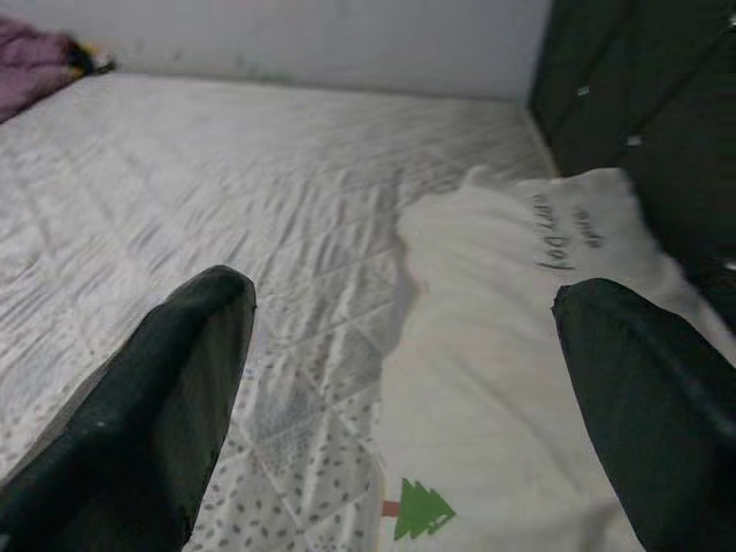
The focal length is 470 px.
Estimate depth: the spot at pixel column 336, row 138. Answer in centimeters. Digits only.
108.0
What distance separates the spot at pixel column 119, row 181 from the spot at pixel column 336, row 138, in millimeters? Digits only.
463
